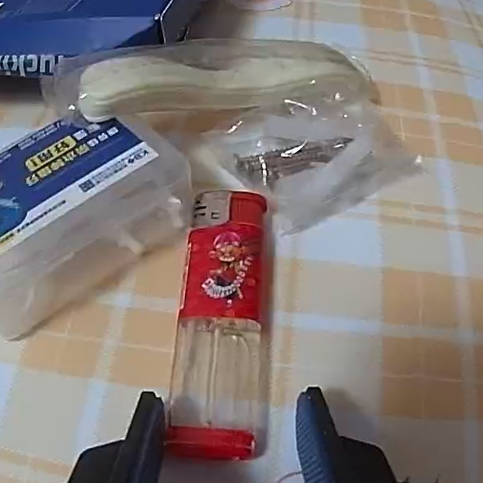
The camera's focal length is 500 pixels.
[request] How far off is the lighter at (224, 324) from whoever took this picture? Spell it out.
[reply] Fourteen centimetres
